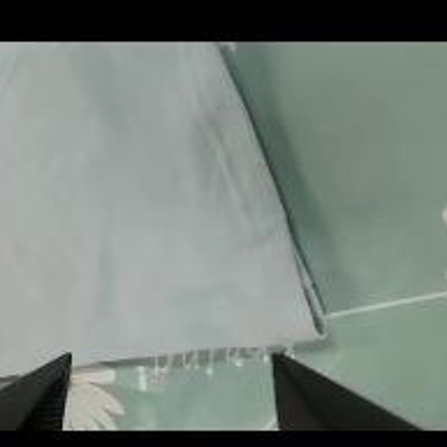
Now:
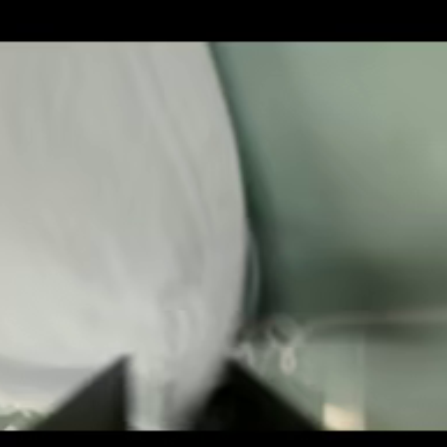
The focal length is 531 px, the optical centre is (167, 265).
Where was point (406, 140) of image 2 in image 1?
[346, 192]
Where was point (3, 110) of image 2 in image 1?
[112, 182]
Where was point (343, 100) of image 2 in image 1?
[313, 170]
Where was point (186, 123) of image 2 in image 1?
[226, 189]
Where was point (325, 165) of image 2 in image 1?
[305, 210]
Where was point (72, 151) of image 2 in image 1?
[153, 208]
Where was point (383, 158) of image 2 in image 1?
[335, 204]
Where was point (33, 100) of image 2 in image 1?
[133, 176]
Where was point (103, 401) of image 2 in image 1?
on the gripper
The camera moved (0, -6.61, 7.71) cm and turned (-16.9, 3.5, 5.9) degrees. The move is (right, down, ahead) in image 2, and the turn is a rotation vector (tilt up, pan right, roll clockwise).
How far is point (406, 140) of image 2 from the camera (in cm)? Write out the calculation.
In image 1: (346, 192)
Lens distortion: small
With the camera's turn undone = (346, 192) rotated by (16.9, -3.5, -5.9) degrees = (308, 5)
Shift in y = 5 - 140 = -135 px
Pixels from centre = 5 - 265 = -260 px
Depth = (focal length · move down - pixels from centre · move ahead) / shift = (531 · (-6.61) - (-260) · 7.71) / (-135) = (-3509.91 - (-2004.6)) / (-135) = -1505.31 / (-135) = 11.2 cm
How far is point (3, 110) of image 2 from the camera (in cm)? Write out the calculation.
In image 1: (112, 182)
Lens distortion: small
With the camera's turn undone = (112, 182) rotated by (16.9, -3.5, -5.9) degrees = (54, 16)
Shift in y = 16 - 110 = -94 px
Pixels from centre = 16 - 265 = -249 px
Depth = (focal length · move down - pixels from centre · move ahead) / shift = (531 · (-6.61) - (-249) · 7.71) / (-94) = (-3509.91 - (-1919.79)) / (-94) = -1590.12 / (-94) = 16.9 cm
